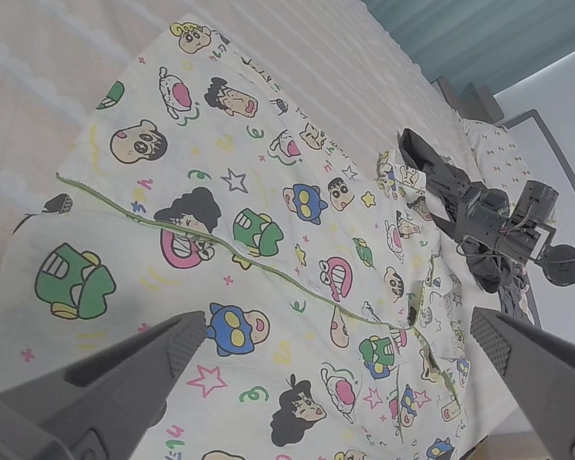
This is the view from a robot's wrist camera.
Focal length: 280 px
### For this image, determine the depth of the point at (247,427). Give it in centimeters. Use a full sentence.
The picture puts the point at (247,427) at a depth of 19.6 centimetres.

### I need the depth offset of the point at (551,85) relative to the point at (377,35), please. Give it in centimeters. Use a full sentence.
Seen from the camera, the point at (551,85) lies further off than the point at (377,35) by about 29.3 centimetres.

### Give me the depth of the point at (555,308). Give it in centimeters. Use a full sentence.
The distance from the camera to the point at (555,308) comes out to 95.6 centimetres.

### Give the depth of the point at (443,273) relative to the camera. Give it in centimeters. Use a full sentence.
The camera sees the point at (443,273) at a depth of 44.7 centimetres.

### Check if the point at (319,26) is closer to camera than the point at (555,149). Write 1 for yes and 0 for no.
1

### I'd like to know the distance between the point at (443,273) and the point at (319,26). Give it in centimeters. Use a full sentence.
Going straight from the point at (443,273) to the point at (319,26) covers 57.9 centimetres.

